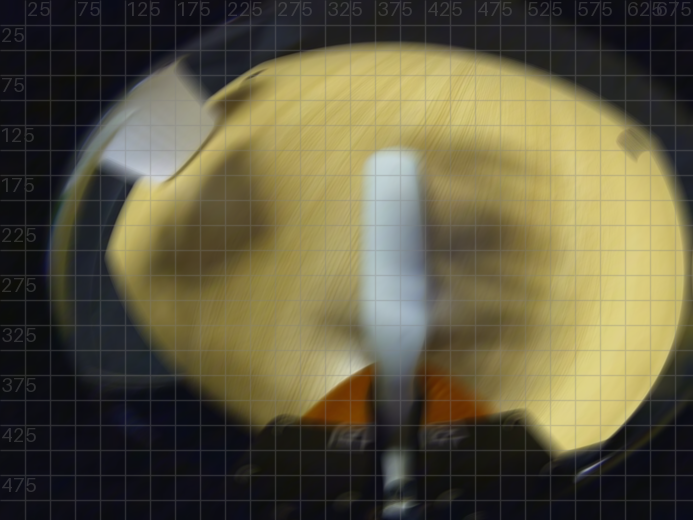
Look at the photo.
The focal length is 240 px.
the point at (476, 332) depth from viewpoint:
12.7 centimetres.
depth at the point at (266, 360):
16.5 centimetres.
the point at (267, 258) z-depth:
18.2 centimetres.
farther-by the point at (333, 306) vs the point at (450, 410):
8.5 centimetres.
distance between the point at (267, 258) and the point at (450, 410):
17.0 centimetres.
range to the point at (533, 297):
11.9 centimetres.
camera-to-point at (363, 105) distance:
19.5 centimetres.
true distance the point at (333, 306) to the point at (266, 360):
8.0 centimetres.
